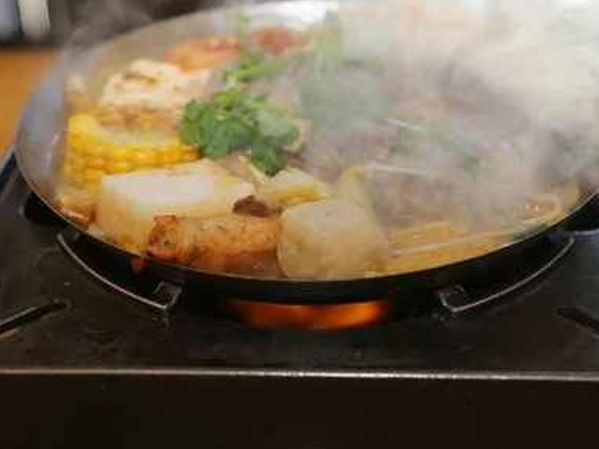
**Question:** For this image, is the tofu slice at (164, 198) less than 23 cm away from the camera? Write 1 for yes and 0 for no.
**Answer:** 0

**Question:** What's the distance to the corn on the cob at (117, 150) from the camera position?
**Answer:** Maybe 50.0 cm.

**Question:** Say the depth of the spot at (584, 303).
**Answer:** The camera is 44.7 cm from the spot at (584, 303).

